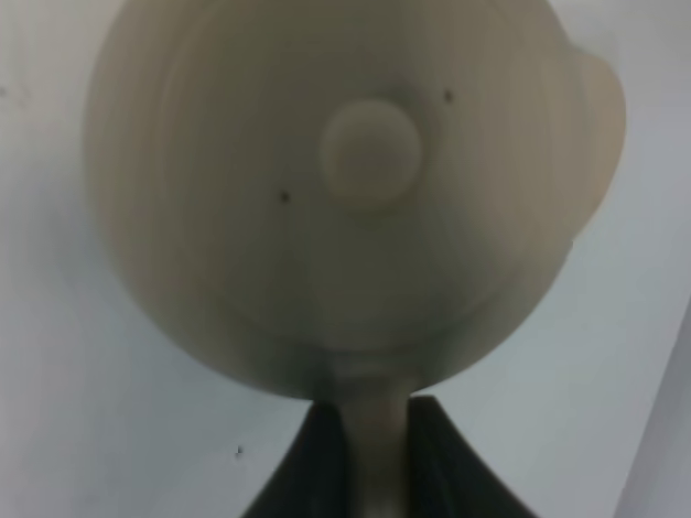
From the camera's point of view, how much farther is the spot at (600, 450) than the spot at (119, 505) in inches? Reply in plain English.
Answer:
The spot at (600, 450) sits 9.5in further back.
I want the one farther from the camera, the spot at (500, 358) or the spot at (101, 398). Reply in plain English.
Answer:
I think the spot at (500, 358).
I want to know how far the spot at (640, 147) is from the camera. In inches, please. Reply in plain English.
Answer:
Approximately 13.9in.
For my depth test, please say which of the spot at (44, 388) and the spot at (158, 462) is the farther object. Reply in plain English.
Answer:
The spot at (158, 462) is deeper.
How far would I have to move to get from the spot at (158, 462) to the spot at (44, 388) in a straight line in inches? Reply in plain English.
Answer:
About 2.5in.
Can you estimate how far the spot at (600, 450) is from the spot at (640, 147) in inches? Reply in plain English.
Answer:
I get 10.1in.
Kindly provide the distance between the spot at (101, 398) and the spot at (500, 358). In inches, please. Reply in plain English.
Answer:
8.7in
